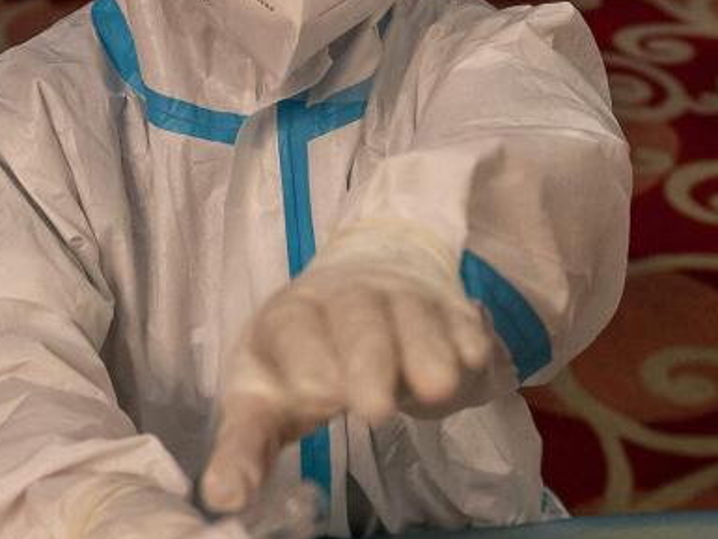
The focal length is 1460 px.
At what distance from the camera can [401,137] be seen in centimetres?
124

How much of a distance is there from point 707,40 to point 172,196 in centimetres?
300

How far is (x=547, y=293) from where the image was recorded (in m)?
0.93

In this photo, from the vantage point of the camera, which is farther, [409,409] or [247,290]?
[247,290]

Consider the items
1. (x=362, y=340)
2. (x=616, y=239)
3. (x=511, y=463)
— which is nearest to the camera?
(x=362, y=340)

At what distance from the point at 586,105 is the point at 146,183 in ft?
1.27

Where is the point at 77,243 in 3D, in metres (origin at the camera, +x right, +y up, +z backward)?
(-0.22, 0.02, -1.16)

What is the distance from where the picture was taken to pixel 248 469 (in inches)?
28.4

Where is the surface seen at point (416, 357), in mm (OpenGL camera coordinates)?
(29, -44, -745)

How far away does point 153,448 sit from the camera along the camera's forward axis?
0.90 m

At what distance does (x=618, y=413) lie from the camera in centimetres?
255

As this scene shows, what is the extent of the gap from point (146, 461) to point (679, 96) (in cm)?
293

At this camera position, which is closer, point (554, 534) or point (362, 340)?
point (362, 340)

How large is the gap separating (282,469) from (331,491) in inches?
2.4

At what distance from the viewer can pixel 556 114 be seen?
41.9 inches

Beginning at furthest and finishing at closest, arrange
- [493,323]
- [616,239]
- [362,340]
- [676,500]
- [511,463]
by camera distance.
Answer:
1. [676,500]
2. [511,463]
3. [616,239]
4. [493,323]
5. [362,340]

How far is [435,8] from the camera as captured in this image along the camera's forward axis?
1323mm

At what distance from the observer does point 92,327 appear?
3.73 feet

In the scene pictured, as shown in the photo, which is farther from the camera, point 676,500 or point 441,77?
point 676,500

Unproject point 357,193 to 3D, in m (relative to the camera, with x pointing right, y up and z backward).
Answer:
(0.00, 0.05, -0.95)

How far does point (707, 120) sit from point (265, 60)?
250 cm

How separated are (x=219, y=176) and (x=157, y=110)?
0.08 metres

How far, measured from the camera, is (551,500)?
1.54m
